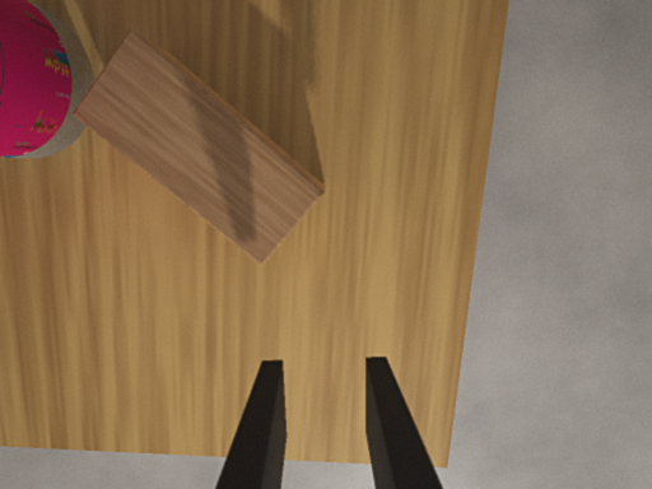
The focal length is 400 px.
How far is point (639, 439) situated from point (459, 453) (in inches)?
3.44

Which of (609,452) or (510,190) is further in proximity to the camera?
(609,452)

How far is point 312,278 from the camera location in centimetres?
17.6

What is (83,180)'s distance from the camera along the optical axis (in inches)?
6.59

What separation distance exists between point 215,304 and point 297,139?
81mm

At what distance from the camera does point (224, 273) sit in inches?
6.91

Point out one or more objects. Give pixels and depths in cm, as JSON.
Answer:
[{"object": "block", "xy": [198, 147], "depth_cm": 12.8}]

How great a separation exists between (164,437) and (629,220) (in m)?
0.23

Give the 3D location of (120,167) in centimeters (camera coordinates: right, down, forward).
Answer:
(-8.6, -3.2, 16.6)

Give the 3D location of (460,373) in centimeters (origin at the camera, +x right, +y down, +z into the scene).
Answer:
(6.3, 6.1, 18.6)

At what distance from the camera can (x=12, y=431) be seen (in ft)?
0.63

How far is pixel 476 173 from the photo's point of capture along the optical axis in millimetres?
166

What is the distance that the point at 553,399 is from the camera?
189mm

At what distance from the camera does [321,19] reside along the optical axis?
0.15m

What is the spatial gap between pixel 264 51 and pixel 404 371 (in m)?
0.15

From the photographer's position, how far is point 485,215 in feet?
0.56

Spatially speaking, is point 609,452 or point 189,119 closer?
point 189,119

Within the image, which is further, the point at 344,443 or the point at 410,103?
the point at 344,443
